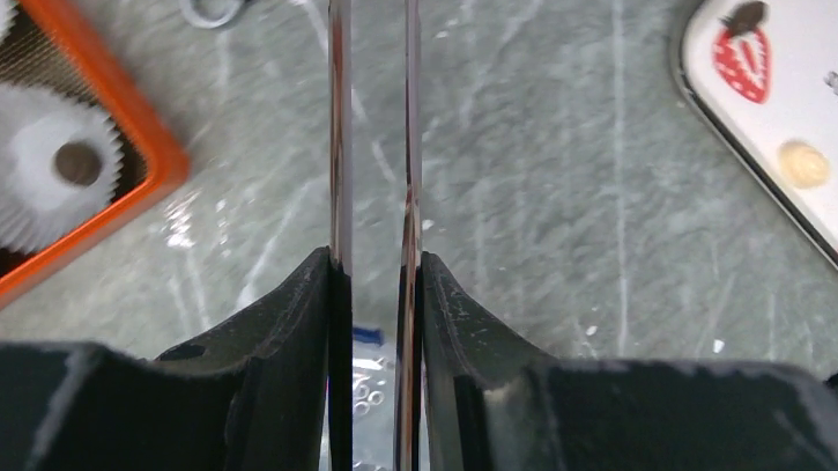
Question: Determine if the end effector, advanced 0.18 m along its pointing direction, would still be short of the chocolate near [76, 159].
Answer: no

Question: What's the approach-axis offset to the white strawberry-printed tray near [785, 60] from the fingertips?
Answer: 0.231 m

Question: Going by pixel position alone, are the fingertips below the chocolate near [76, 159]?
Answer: yes

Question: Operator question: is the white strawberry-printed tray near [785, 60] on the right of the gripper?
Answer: yes

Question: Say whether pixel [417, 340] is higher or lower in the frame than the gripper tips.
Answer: lower

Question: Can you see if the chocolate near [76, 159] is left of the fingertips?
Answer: yes

